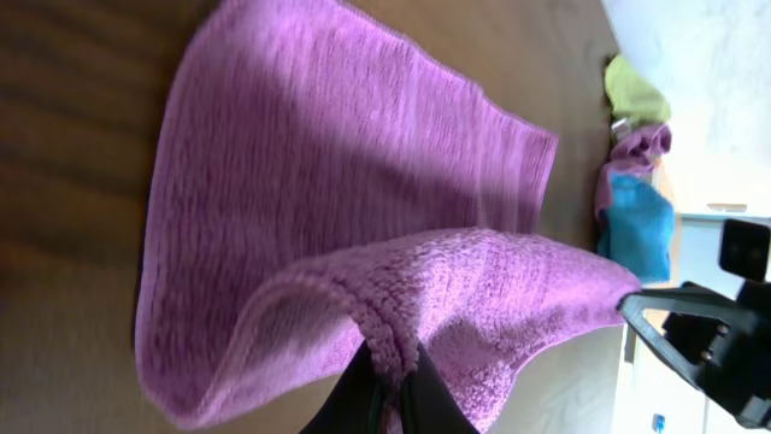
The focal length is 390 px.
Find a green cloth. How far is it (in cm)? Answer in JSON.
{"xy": [639, 101], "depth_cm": 60.4}
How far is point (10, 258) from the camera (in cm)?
9.3
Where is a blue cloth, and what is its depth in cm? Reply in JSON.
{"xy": [635, 239], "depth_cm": 53.7}
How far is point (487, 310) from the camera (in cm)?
18.9
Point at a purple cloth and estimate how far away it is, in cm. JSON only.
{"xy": [635, 152], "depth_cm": 62.1}
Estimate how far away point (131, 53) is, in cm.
10.9
